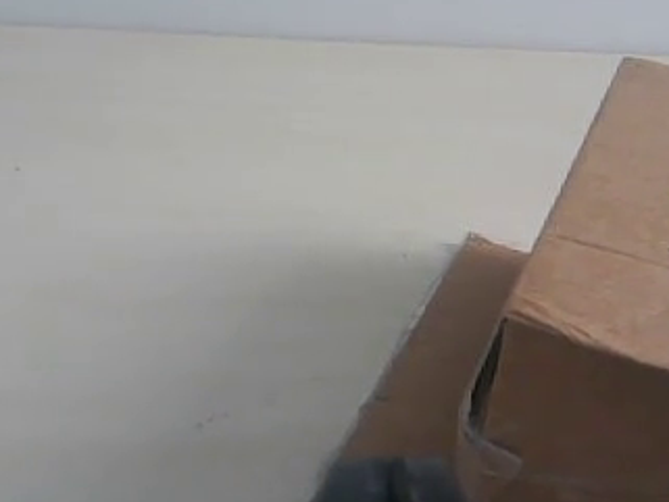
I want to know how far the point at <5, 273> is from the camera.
451 millimetres
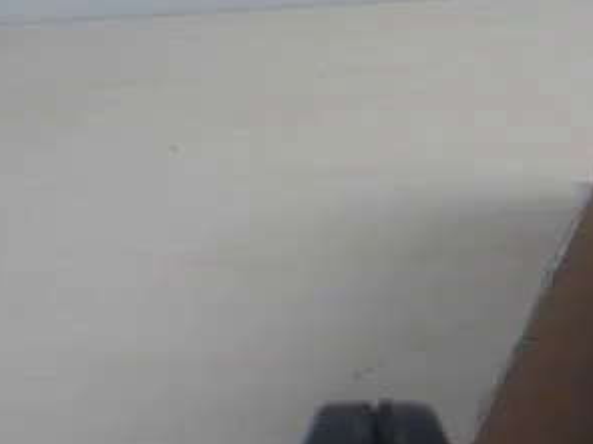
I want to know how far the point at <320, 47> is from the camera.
628 millimetres
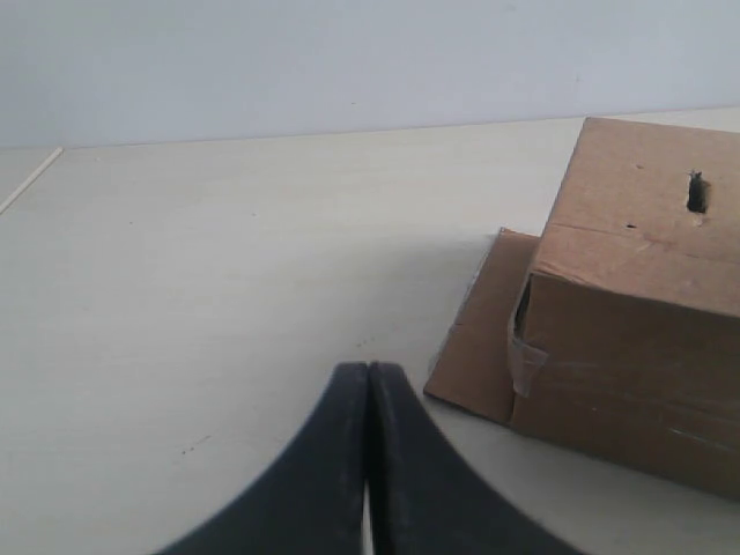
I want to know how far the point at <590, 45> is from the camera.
623 millimetres
